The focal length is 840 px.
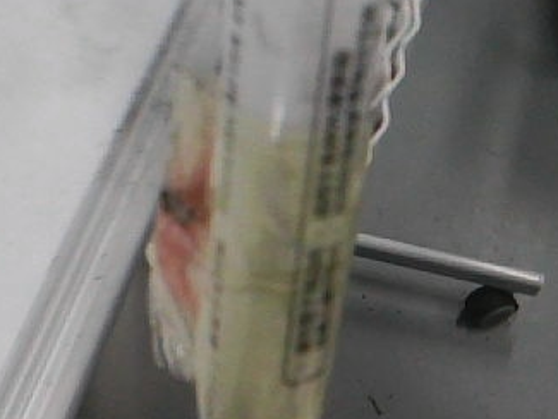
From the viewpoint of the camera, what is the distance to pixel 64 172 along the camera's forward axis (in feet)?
0.692

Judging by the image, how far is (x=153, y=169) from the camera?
0.226 metres

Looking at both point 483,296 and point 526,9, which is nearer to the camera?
point 483,296

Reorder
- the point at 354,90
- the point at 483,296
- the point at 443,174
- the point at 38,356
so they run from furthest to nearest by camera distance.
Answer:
the point at 443,174, the point at 483,296, the point at 38,356, the point at 354,90

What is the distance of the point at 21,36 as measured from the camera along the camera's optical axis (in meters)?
0.209

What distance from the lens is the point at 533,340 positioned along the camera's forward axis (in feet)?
3.805

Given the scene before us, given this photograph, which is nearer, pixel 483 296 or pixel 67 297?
pixel 67 297

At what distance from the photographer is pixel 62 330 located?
0.199 metres

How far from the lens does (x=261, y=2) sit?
0.256ft

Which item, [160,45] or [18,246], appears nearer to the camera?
[18,246]

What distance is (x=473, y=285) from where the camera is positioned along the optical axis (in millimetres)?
1202

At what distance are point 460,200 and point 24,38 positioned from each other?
111.4 cm

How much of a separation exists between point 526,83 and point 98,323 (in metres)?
1.279

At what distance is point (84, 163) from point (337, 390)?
951mm

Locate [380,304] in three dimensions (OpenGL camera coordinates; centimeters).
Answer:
(14.2, -13.4, -118.7)

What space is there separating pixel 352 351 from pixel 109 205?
38.08 inches

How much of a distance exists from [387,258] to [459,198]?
6.36 inches

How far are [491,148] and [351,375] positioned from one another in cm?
43.2

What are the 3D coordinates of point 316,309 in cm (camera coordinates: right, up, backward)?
(0.4, -1.1, -9.2)

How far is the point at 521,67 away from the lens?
4.592ft

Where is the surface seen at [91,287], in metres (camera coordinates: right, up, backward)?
(-0.046, -0.019, -0.206)

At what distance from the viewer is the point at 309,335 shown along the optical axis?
93mm

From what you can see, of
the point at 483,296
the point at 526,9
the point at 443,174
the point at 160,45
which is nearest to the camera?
the point at 160,45
